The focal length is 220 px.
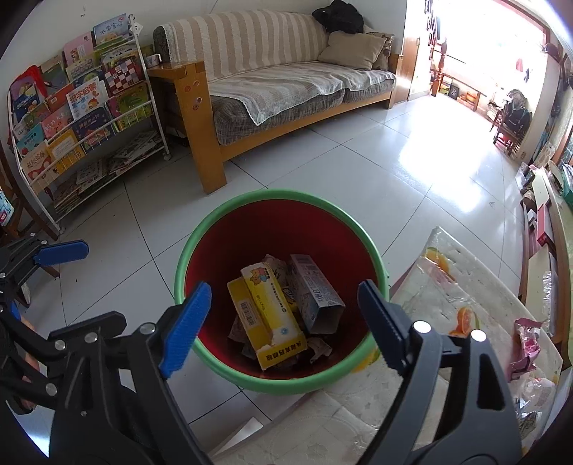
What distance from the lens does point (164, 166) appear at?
114.7 centimetres

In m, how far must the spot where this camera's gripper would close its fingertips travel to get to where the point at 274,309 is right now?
0.169

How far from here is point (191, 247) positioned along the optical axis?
0.813 ft

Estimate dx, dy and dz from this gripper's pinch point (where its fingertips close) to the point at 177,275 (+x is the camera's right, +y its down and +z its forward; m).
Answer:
(-0.123, 0.022, 0.095)

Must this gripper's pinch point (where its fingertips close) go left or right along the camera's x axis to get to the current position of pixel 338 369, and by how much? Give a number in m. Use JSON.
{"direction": "right", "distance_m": 0.045}

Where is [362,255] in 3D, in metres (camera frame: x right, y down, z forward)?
(0.097, 0.039, 0.265)

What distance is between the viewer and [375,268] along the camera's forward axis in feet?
0.779

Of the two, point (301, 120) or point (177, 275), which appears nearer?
point (177, 275)

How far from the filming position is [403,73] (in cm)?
160.1

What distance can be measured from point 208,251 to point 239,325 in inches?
5.60

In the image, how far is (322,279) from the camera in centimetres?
30.2

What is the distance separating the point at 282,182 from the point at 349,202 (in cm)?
32.3

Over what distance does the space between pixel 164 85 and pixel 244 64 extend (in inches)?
20.79

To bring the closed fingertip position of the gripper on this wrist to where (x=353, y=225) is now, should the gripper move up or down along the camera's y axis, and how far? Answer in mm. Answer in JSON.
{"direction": "up", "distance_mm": 35}

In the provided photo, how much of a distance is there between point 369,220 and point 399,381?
30.55 inches

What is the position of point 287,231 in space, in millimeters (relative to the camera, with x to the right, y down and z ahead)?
(4, 12, 340)

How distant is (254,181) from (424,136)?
1.479 m

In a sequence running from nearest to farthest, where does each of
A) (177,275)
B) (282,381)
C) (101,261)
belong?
(282,381) → (177,275) → (101,261)

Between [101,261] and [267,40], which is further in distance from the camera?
[267,40]

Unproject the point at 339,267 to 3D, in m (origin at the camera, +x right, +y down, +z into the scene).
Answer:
(0.081, 0.063, 0.316)

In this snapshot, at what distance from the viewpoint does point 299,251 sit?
1.188ft

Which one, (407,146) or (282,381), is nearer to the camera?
(282,381)

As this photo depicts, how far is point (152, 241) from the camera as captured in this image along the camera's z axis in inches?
32.03

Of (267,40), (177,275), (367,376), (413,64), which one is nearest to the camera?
(367,376)

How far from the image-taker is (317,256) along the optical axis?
34.5 cm

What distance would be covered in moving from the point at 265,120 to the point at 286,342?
34.62 inches

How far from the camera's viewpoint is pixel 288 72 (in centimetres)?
110.6
